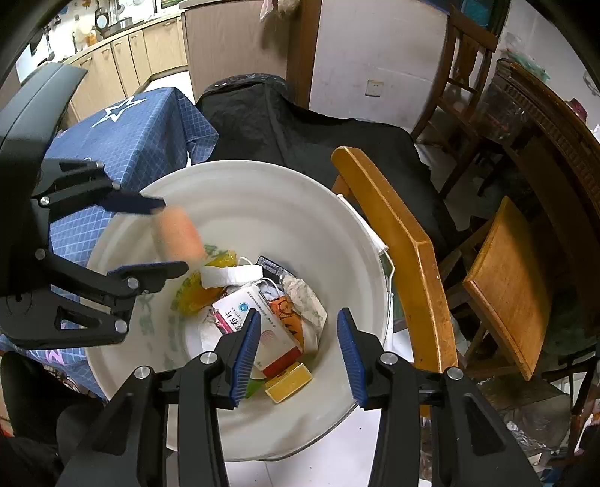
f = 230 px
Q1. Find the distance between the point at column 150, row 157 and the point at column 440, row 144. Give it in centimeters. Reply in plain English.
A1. Measured point to point, the point at column 150, row 157 and the point at column 440, row 144 are 158.8 centimetres apart.

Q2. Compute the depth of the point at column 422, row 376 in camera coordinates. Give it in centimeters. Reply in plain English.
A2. The point at column 422, row 376 lies at roughly 6.8 centimetres from the camera.

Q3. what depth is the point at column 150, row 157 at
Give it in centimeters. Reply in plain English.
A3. The point at column 150, row 157 sits 28.4 centimetres from the camera.

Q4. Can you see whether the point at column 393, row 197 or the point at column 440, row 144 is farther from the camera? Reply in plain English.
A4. From the camera's viewpoint, the farther of the point at column 393, row 197 and the point at column 440, row 144 is the point at column 440, row 144.

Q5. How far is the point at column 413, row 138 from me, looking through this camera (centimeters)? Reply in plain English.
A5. The point at column 413, row 138 appears at a camera distance of 111.3 centimetres.

